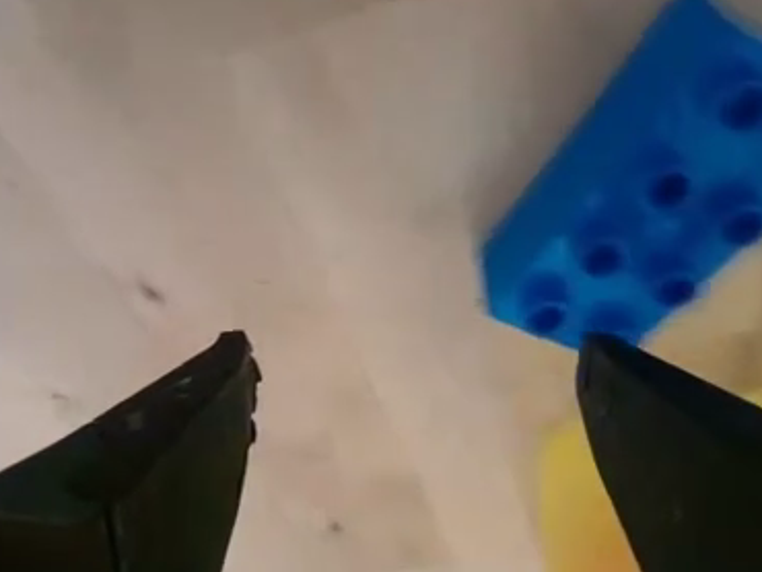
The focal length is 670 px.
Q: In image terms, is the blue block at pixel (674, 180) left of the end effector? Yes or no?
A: No.
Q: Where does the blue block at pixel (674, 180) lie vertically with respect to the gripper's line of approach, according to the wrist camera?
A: Up by 30mm.
